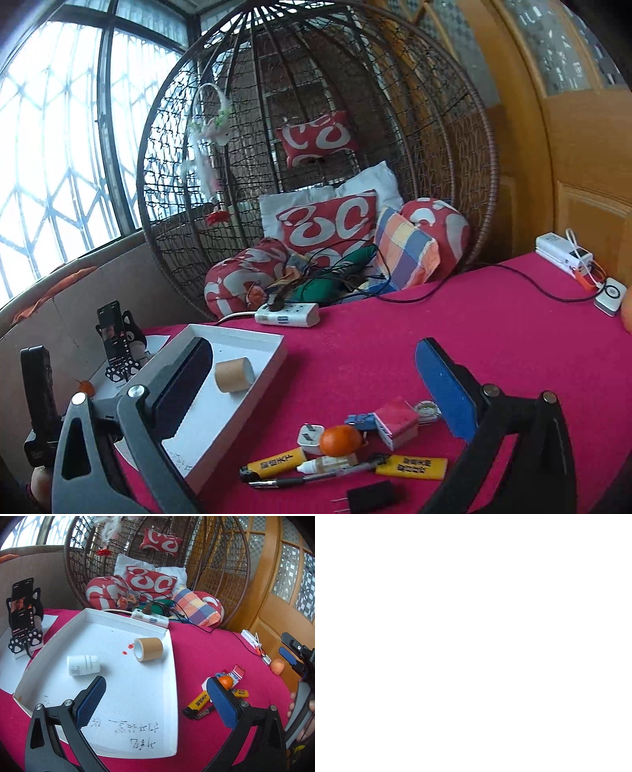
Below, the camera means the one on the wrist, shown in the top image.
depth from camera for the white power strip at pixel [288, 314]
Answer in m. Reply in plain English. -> The depth is 0.455 m.
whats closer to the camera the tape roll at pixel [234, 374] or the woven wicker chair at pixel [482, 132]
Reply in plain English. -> The tape roll.
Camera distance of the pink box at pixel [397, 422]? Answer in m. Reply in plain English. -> Depth: 0.179 m.
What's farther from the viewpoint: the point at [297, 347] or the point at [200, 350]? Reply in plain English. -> The point at [297, 347] is the farther one.
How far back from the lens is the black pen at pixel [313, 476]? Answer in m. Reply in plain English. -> About 0.174 m.
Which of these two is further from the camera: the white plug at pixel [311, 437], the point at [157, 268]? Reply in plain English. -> Farther: the point at [157, 268]
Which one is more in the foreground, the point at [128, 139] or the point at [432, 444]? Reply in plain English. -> Should be the point at [432, 444].
